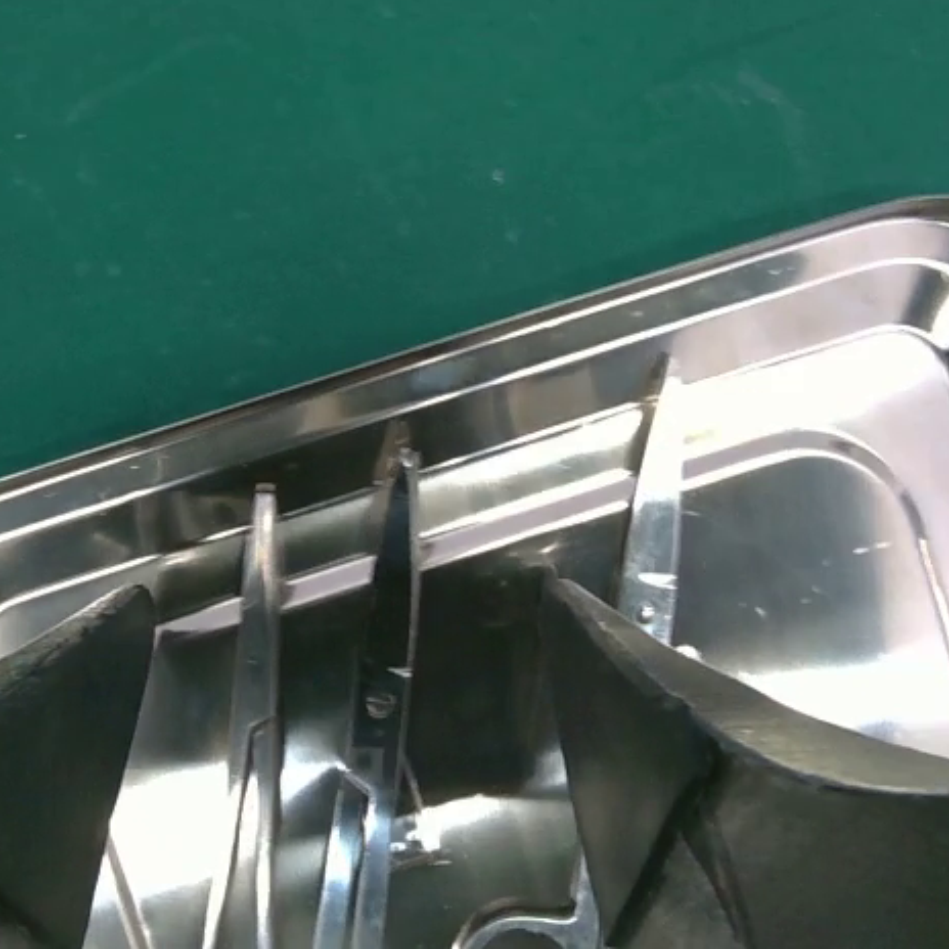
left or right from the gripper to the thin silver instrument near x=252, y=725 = left
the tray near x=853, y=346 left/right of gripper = right
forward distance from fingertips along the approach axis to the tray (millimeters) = 36
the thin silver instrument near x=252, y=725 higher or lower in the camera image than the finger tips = lower
